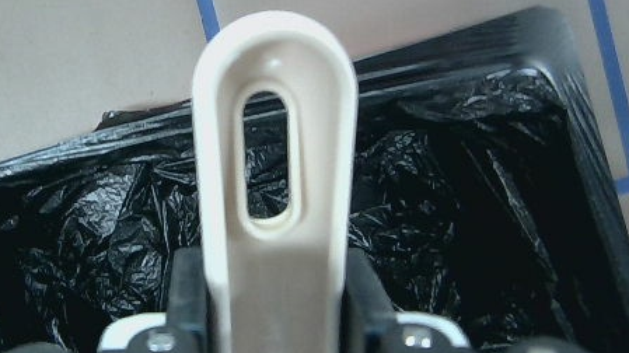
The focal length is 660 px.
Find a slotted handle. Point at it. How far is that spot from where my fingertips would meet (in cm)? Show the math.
Where the fingertips would meet: at (271, 279), depth ~ 15.9 cm
Slotted handle: at (275, 269), depth ~ 15.2 cm
Forward = object depth - fingertip depth = 15.2 - 15.9 = -0.7 cm
Right of the fingertips ~ 0.0 cm
Down from the fingertips ~ -0.4 cm
Total distance = sqrt(forward**2 + right**2 + down**2) = sqrt((-0.7)**2 + 0.0**2 + (-0.4)**2) = 0.8 cm
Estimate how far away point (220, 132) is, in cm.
13.2
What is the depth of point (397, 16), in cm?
40.9
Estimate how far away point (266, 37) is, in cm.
12.5
